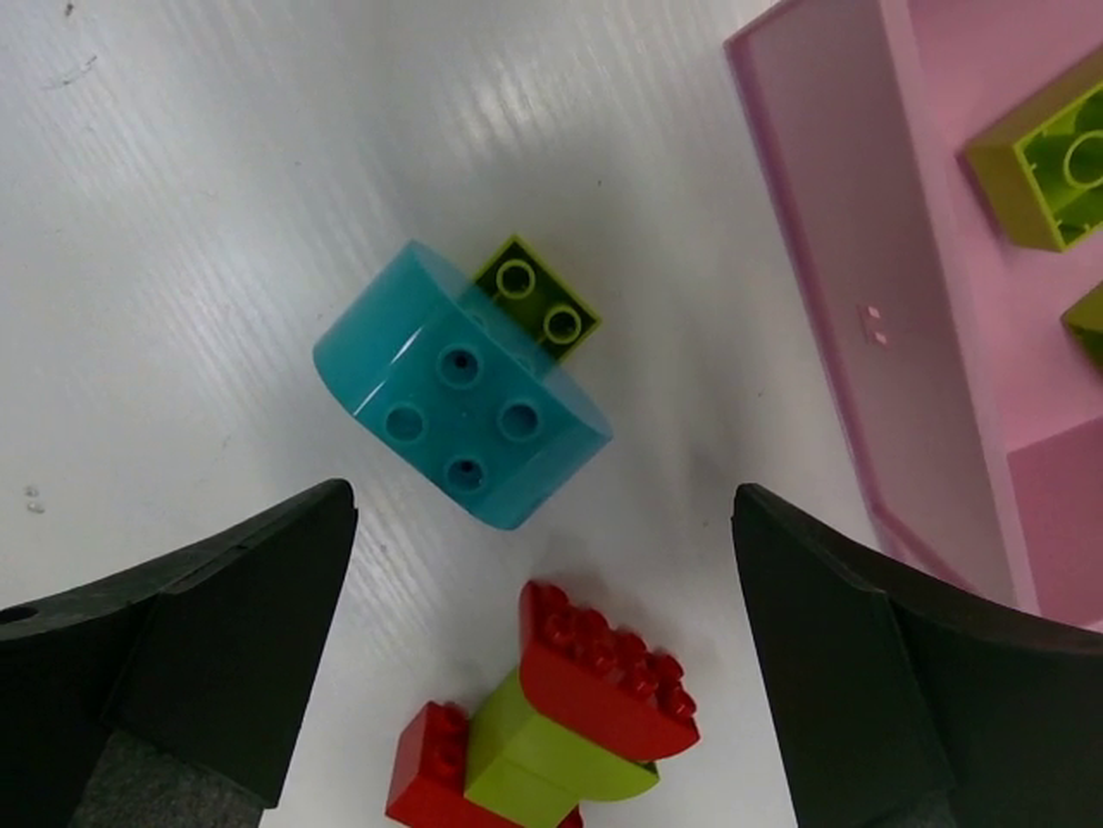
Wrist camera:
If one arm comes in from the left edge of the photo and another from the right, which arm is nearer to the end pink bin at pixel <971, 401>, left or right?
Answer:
right
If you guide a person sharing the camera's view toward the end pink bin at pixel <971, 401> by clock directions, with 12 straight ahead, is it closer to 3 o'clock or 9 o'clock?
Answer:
3 o'clock
